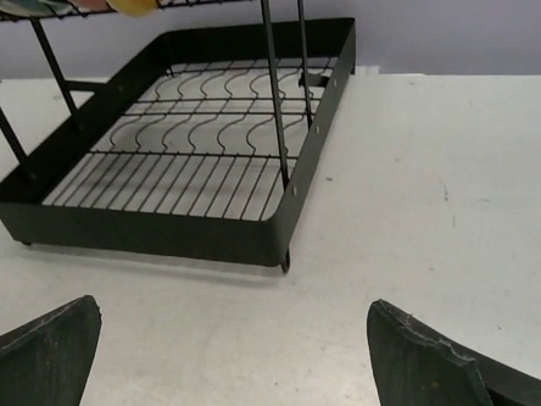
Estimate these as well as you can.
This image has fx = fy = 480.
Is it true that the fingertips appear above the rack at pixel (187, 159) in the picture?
No.
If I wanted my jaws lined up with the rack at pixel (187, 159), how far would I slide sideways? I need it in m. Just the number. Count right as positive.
-0.069
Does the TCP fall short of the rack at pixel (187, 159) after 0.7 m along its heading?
No.
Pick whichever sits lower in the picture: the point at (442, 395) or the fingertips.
The point at (442, 395).
